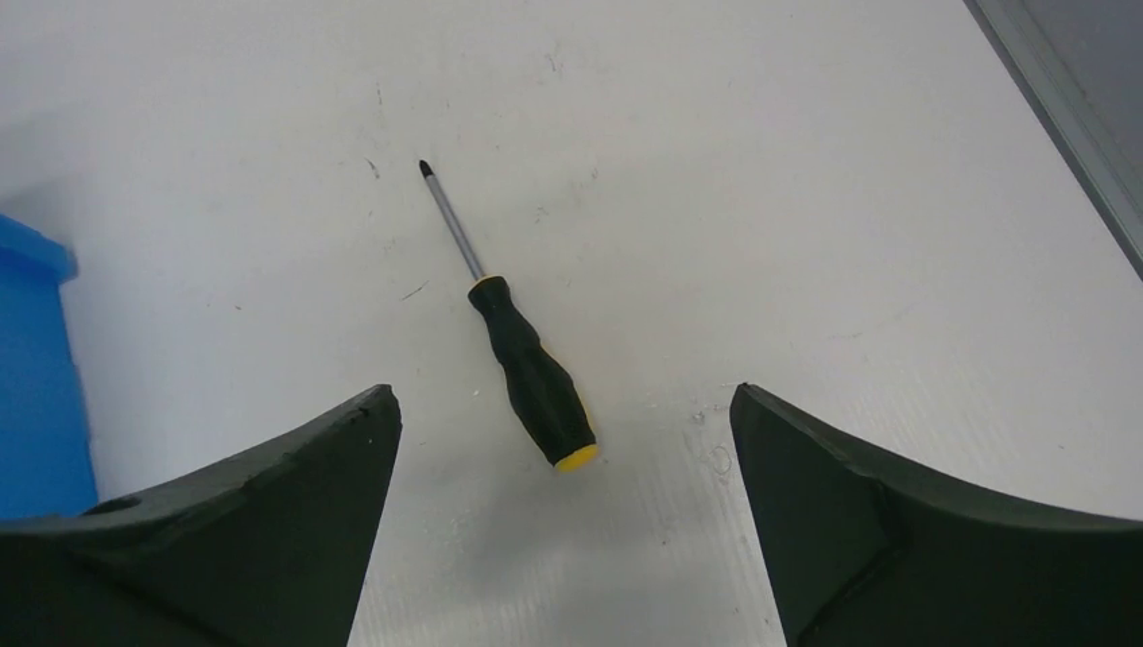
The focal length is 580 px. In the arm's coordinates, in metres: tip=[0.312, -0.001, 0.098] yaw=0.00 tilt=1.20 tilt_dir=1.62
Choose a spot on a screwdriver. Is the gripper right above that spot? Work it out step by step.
Screwdriver: pixel (523, 353)
Where the gripper would land: (591, 438)
Offset right in the picture ≈ -0.027 m
Offset up in the picture ≈ 0.034 m
Picture right, in the arm's axes = (cos(yaw), sin(yaw)) = (cos(0.00), sin(0.00)) = (1.000, 0.000)
Picture up, in the arm's axes = (-sin(yaw), cos(yaw)) = (0.000, 1.000)
Move = offset right · picture right + offset up · picture up = -0.027 · (1.000, 0.000) + 0.034 · (0.000, 1.000) = (-0.027, 0.034) m
New position = tip + move = (0.312, -0.001) + (-0.027, 0.034) = (0.285, 0.033) m
Length of the move = √((-0.027)² + 0.034²) = 0.043 m
Lined up (within 0.02 m)? 0.043 ≥ 0.02, so no
